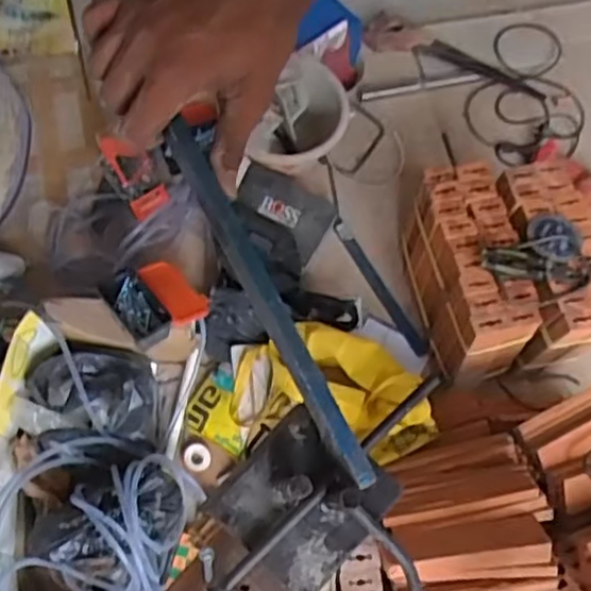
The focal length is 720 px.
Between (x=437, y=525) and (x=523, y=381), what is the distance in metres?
0.530

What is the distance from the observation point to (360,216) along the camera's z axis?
160.5 cm

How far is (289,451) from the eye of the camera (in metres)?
0.416

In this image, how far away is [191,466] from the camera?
4.324 feet

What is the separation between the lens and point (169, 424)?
1337 mm

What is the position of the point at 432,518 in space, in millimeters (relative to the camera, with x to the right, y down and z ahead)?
(208, 344, 1088)

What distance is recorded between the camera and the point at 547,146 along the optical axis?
1.716 m

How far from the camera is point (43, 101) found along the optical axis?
1.580 m

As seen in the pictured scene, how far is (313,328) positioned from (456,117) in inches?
26.31

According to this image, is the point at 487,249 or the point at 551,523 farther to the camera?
the point at 487,249

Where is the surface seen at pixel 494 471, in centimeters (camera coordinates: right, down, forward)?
(31.7, 28.5, 115.3)

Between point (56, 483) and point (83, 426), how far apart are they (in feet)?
0.439

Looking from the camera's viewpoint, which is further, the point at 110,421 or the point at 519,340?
the point at 519,340

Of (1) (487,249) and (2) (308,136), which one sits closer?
(1) (487,249)

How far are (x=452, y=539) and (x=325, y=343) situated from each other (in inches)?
17.13

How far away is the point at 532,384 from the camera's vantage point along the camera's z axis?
4.978 feet

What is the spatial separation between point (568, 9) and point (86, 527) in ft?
5.452

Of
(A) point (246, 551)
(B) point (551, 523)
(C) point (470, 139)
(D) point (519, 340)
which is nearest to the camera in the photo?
(A) point (246, 551)

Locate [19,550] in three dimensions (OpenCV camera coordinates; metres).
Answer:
(-0.453, 0.418, 1.101)

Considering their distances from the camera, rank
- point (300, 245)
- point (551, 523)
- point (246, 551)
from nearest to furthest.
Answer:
1. point (246, 551)
2. point (551, 523)
3. point (300, 245)

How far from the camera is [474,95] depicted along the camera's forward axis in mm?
1739

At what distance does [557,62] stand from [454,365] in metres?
0.859

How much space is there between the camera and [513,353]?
136.4cm
